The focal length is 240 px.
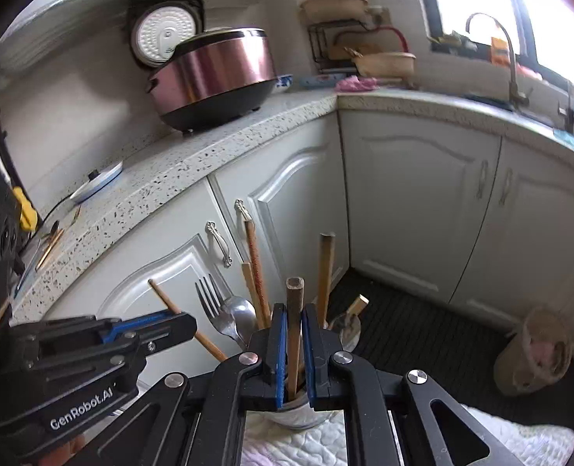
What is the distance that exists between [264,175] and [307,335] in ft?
1.386

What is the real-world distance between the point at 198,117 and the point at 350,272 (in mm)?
853

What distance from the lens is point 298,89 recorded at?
82.1 centimetres

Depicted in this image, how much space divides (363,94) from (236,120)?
33.1 centimetres

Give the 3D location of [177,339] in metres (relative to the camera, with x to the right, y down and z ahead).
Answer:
(-0.065, 0.062, 0.122)

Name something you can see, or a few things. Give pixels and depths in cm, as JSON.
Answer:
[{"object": "speckled counter", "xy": [224, 145], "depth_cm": 36.3}, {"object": "rice cooker", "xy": [213, 78], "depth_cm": 38.0}]

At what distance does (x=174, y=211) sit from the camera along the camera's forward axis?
345 mm

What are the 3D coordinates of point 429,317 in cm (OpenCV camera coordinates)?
(56.1, 32.2, 78.1)

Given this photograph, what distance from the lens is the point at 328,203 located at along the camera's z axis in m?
0.722

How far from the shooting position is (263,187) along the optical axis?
0.489m

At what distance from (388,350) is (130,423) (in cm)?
88.1

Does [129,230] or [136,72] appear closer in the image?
[129,230]

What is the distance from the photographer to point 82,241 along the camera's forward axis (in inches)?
8.78

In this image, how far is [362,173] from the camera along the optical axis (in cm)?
70.4

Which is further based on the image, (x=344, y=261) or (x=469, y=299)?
(x=344, y=261)

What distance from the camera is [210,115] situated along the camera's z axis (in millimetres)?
447

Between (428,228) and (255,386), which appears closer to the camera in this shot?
(255,386)

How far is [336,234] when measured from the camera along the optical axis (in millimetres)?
825
